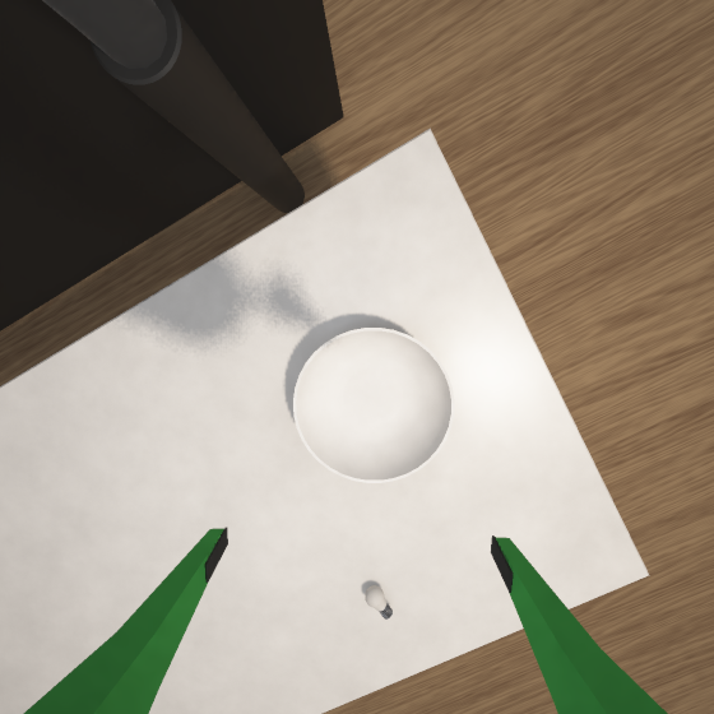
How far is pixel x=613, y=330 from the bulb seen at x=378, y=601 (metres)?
0.952

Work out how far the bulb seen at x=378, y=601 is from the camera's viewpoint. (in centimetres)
46.6

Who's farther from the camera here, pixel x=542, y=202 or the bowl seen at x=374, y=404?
pixel x=542, y=202

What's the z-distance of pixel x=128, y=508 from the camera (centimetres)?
48.4

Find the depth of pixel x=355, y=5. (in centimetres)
96.1

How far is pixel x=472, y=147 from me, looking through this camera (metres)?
1.002

